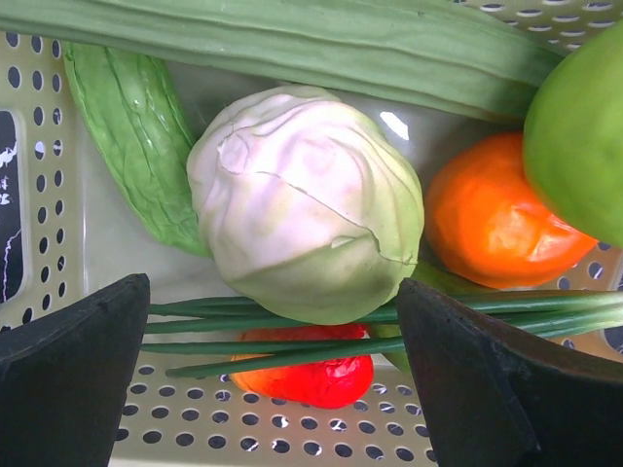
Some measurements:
- The pale cabbage seen at <307, 199> and the spot at <172, 210>: distance (centimeters)? Roughly is fine. Reply in plain English.
- The vector from the pale cabbage seen at <307, 199> to the spot at <172, 210> has a length of 8cm.
- Find the distance between the pale cabbage seen at <307, 199> and the camera. (Unit: centimeters) Roughly is fine. Reply in plain English.
- The pale cabbage seen at <307, 199> appears at a camera distance of 13cm.
- Tell me the distance from the viewpoint to the green apple seen at <617, 125>. (Unit: centimeters) Roughly is fine. Reply in plain English.
- Measured from the camera, the green apple seen at <617, 125> is 13cm away.
- Give me the depth of the spot at <403, 367>. (Unit: centimeters) Roughly is fine. Reply in plain English.
- The estimated depth of the spot at <403, 367> from the camera is 22cm.
- From where the camera is, is the spot at <172, 210> the more distant one compared to the spot at <88, 260>? Reply YES or NO.
- NO.
